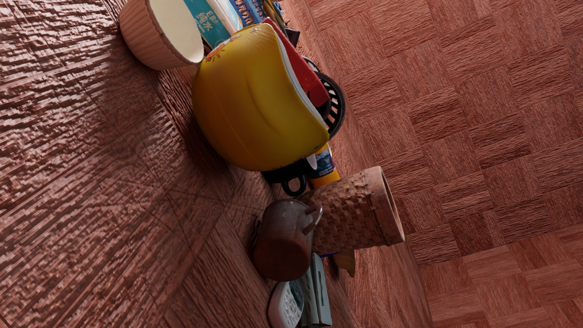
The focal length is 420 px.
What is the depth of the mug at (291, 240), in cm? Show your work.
Edges: (295, 199), (274, 280)
Physical size ≈ 13.3 cm
Apparent size = √((295 − 274)² + (280 − 199)²) = 84 px
Distance from the camera = focal length × physical size / apparent size = 420 × 13.3 / 84 = 66.5 cm
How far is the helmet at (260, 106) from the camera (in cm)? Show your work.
Edges: (220, 44), (284, 167)
Physical size ≈ 20.6 cm
Apparent size = √((284 − 220)² + (167 − 44)²) = 139 px
Distance from the camera = focal length × physical size / apparent size = 420 × 20.6 / 139 = 62.2 cm
